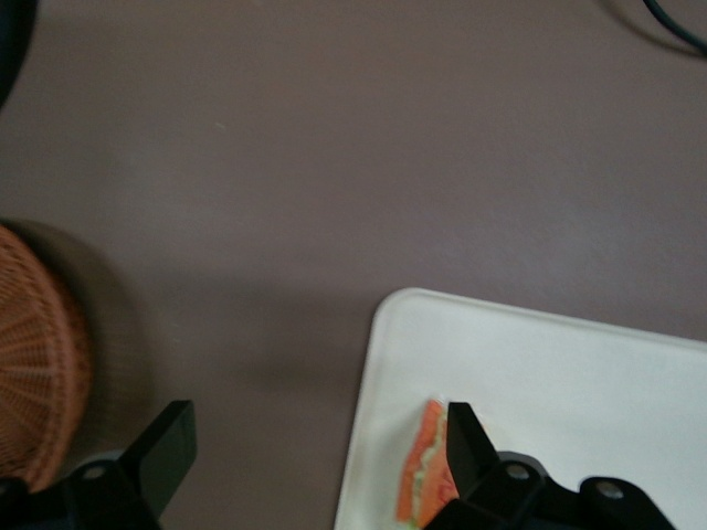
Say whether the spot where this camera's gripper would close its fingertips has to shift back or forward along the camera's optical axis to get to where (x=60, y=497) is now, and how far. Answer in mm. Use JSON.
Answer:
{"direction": "back", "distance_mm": 65}

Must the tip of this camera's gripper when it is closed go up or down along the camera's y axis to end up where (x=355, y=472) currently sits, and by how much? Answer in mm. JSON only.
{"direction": "down", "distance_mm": 119}

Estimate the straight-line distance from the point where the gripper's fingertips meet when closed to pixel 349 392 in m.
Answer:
0.212

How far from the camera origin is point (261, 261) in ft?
1.237

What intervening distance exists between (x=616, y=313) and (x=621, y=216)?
77mm

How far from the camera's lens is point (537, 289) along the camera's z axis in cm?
34.9

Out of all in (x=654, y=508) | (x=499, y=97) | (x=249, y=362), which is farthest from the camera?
(x=249, y=362)

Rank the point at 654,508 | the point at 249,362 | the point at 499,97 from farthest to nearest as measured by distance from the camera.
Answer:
1. the point at 249,362
2. the point at 499,97
3. the point at 654,508

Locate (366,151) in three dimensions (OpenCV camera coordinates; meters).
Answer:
(0.008, -0.102, 0.365)

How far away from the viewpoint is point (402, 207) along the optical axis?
0.362m

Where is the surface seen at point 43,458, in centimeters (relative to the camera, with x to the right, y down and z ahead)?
(-25.3, 15.2, 34.5)

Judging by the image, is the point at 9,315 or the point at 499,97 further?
the point at 9,315

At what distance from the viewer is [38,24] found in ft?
1.317

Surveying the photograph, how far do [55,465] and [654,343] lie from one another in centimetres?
48.4

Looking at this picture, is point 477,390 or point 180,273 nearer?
point 477,390

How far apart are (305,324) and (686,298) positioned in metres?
0.307

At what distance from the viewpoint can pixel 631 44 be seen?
1.111ft

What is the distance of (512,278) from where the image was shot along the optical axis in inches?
13.82

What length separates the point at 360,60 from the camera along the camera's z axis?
0.365m

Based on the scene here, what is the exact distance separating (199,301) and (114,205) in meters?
0.121

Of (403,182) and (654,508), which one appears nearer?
(654,508)

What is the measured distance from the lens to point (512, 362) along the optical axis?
348mm

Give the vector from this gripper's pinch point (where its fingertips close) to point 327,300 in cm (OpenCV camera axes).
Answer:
(-1.3, -2.6, 20.7)

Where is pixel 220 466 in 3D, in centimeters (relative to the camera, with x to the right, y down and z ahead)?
(-12.3, 17.6, 38.4)

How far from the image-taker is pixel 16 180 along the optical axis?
0.404 metres

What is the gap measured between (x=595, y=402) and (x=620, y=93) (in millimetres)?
248

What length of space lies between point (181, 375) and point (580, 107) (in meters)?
0.410
